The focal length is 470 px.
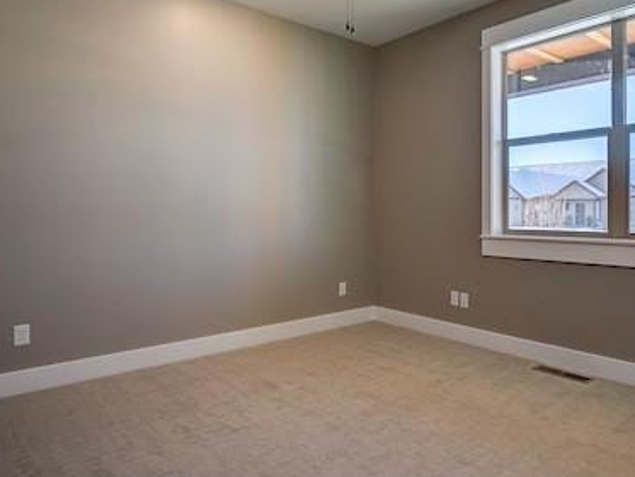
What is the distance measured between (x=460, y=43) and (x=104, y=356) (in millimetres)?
3615

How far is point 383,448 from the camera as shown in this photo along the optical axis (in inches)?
87.5

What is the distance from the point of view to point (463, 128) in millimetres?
3861

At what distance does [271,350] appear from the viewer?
12.7 ft

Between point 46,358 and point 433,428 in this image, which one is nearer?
point 433,428

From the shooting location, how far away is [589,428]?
7.50 ft

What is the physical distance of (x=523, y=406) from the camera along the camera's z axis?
2586 millimetres

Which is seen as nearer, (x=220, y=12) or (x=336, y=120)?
(x=220, y=12)

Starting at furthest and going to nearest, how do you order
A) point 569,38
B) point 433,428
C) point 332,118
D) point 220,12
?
point 332,118, point 220,12, point 569,38, point 433,428

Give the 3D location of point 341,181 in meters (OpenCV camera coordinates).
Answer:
(0.25, -0.56, 4.56)

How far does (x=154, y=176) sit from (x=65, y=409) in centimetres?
157

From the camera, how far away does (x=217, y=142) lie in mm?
3812

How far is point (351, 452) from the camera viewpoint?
2213 mm

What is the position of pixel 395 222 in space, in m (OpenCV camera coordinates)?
(0.79, -0.16, 4.57)

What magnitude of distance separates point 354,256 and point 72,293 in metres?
2.40

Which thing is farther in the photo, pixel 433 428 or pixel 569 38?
pixel 569 38

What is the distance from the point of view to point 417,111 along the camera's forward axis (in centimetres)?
427

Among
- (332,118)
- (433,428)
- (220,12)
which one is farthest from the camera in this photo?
(332,118)

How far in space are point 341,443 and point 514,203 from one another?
2344 millimetres

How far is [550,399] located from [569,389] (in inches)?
9.3

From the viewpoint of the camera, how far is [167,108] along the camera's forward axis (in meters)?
3.56

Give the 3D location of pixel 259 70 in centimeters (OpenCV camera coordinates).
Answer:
(-47, -142, 399)

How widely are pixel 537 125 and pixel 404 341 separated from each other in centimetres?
206
